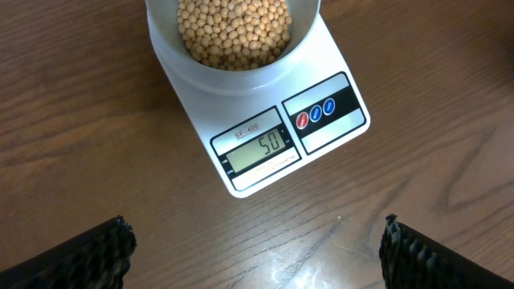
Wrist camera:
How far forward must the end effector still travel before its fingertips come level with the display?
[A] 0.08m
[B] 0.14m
B
